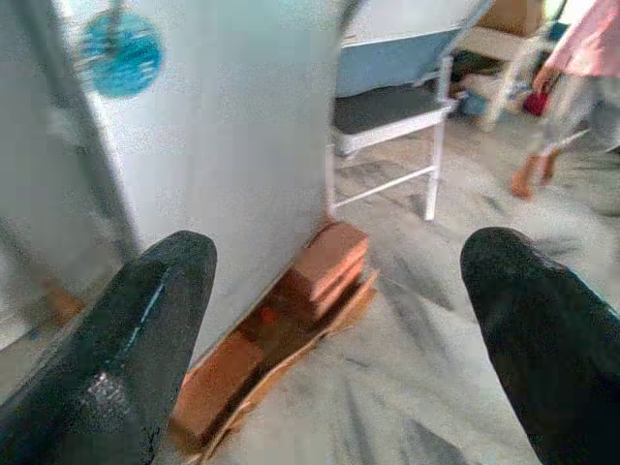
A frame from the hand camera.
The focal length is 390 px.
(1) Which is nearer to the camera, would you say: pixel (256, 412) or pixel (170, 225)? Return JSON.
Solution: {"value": "pixel (170, 225)"}
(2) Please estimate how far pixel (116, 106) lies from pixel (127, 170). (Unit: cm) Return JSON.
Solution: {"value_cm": 6.4}
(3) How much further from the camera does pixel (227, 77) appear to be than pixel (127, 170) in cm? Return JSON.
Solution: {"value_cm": 6.8}
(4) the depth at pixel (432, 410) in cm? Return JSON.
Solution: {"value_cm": 84.1}
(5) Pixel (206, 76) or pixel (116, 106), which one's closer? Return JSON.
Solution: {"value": "pixel (116, 106)"}
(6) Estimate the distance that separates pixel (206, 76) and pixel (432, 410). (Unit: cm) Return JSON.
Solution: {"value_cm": 78.8}
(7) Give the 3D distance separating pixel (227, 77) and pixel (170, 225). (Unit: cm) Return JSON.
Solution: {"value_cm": 18.5}
